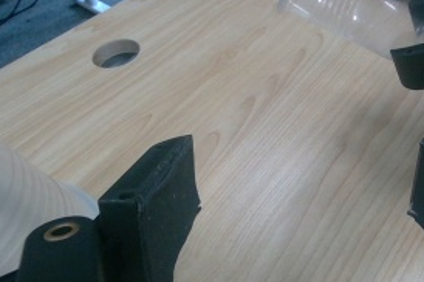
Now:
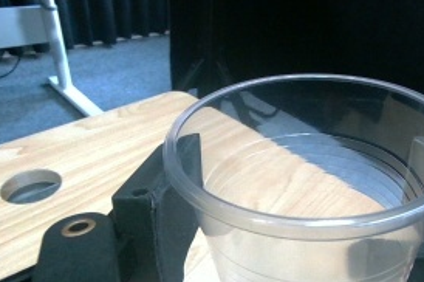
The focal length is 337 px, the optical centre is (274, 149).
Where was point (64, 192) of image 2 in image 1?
[145, 54]
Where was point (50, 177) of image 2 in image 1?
[127, 47]
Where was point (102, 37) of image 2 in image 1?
out of view
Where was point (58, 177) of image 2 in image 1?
[134, 44]
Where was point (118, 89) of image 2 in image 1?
out of view
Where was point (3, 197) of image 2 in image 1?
[98, 65]
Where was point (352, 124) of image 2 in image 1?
out of view
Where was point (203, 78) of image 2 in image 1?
out of view
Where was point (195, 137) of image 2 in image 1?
moved
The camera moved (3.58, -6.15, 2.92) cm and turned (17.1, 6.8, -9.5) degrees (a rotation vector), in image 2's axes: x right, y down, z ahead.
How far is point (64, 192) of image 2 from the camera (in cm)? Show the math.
In image 1: (145, 54)
Lens distortion: small
Without the rotation = (145, 54) rotated by (-17.1, -6.8, 9.5) degrees = (114, 131)
Disparity in y = 131 - 192 = -61 px
Pixels from centre = 131 - 149 = -18 px
Depth = (focal length * move down - pixels from centre * move ahead) / disparity = (337 * (-6.15) - (-18) * 2.92) / (-61) = (-2072.55 - (-52.56)) / (-61) = -2019.99 / (-61) = 33.1 cm
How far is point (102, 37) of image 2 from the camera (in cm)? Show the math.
In image 1: out of view, so can't triangulate
Depth by eye: about 210.2 cm
